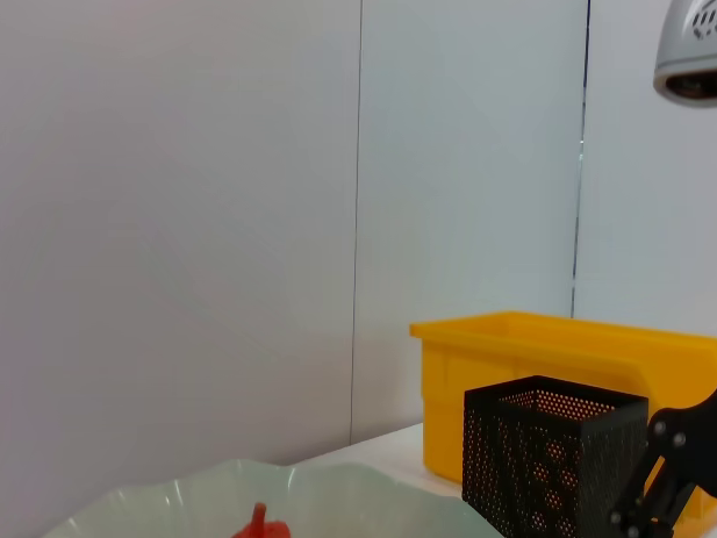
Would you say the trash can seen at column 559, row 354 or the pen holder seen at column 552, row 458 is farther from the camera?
trash can
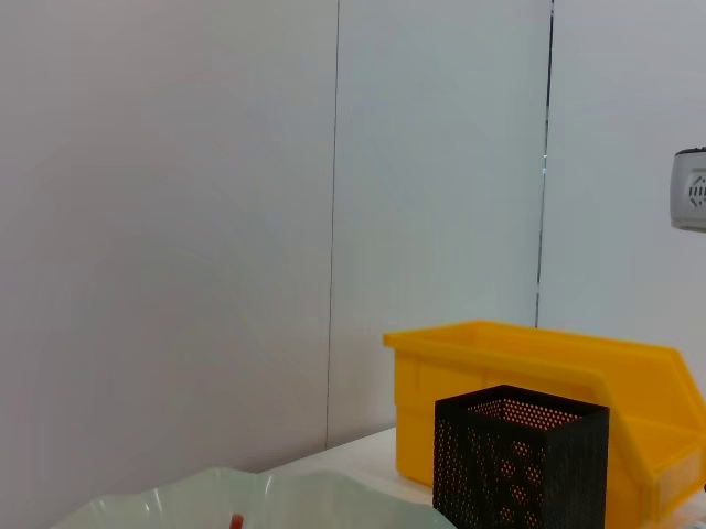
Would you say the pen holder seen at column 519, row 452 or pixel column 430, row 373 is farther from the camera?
pixel column 430, row 373
